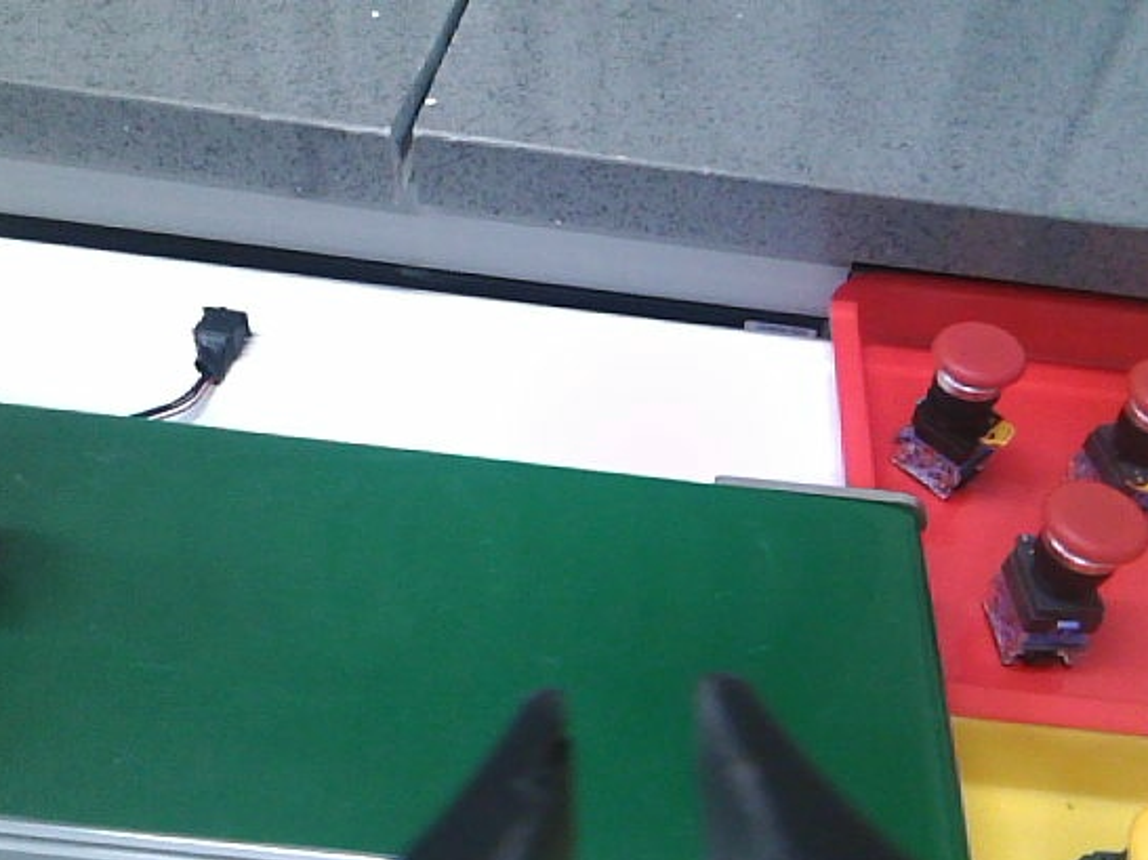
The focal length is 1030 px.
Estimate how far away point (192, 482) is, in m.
0.358
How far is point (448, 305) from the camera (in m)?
0.541
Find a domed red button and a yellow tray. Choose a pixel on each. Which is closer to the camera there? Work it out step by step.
Domed red button: pixel (978, 356), depth ≈ 42.6 cm
Yellow tray: pixel (1054, 797), depth ≈ 38.2 cm
Depths: 38.2 < 42.6
Closer to the camera: yellow tray
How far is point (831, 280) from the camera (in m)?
0.524
